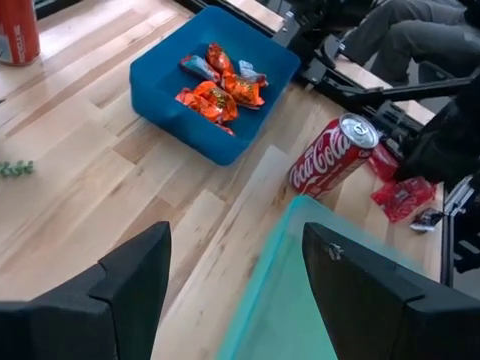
Prompt: Is the blue tray at (150, 73) more than 10 inches wide, edge to edge?
Response: nope

